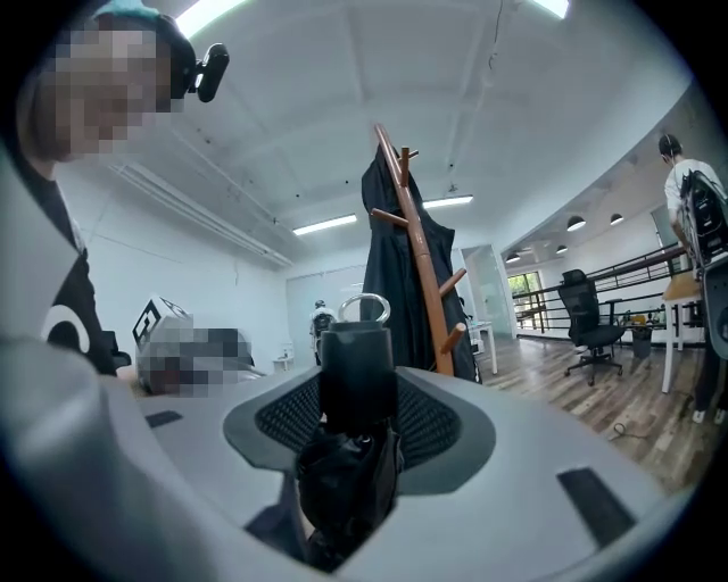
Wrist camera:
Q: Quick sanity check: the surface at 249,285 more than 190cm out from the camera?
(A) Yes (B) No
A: A
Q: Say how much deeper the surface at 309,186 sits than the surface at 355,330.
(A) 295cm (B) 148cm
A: A
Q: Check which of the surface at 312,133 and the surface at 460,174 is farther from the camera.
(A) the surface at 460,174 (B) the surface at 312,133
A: A
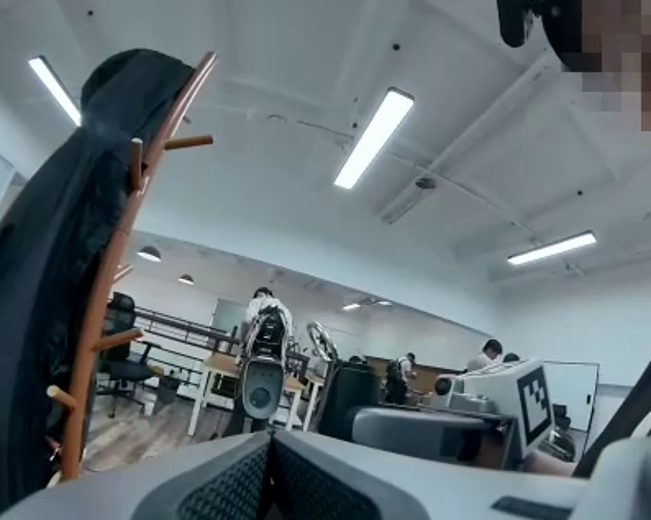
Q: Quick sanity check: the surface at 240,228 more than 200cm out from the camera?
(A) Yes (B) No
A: A
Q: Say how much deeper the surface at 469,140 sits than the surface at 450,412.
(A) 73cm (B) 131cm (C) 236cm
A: C
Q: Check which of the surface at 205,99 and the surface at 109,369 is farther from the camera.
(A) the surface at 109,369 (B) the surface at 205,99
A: B
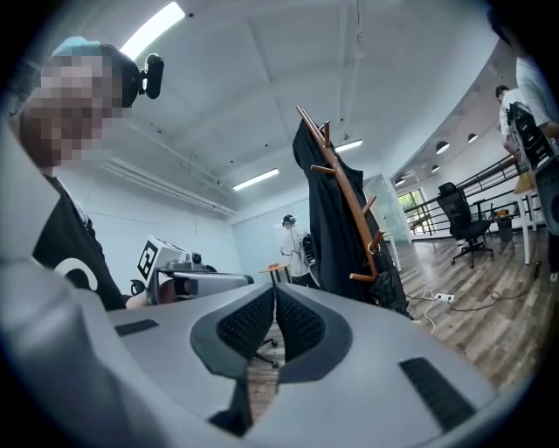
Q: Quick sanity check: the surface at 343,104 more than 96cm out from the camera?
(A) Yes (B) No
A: A
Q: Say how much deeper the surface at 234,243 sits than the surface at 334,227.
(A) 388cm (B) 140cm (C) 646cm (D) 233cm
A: A
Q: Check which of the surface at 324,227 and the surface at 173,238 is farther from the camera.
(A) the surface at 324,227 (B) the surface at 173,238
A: B
